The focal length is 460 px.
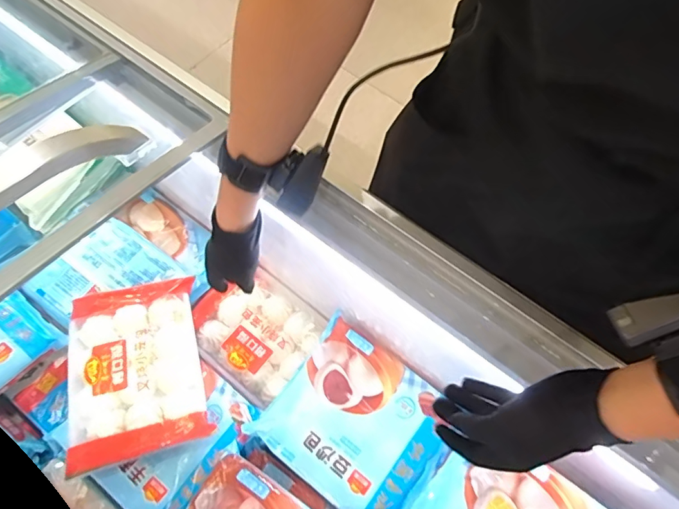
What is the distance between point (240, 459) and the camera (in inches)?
23.16

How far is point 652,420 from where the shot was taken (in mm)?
301

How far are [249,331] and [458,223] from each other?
38.4cm

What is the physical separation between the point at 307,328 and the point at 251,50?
480 mm

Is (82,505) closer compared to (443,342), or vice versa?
(443,342)

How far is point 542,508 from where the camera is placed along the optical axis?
1.647 ft

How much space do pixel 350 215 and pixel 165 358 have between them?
33.3cm

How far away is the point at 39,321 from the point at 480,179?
0.646 meters

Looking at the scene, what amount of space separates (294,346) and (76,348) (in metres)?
0.307

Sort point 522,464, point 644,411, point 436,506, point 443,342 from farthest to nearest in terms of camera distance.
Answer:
point 443,342, point 436,506, point 522,464, point 644,411

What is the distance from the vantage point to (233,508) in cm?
56.2

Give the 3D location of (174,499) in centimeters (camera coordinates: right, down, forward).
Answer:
(-20.7, 30.7, 58.1)

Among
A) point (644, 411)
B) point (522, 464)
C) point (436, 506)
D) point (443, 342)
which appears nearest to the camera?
point (644, 411)

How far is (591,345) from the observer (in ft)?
1.436

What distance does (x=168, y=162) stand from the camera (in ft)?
1.619

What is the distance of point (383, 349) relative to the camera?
2.117 ft

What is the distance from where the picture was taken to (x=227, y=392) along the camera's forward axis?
0.646 m

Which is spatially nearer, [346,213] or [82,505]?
[346,213]

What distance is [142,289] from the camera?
0.670m

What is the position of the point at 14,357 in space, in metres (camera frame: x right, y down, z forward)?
(-0.449, 0.143, 0.639)

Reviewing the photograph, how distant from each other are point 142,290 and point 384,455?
408mm

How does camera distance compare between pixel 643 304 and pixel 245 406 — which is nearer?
pixel 643 304

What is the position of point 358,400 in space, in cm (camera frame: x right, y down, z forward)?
(2.5, 19.6, 61.9)
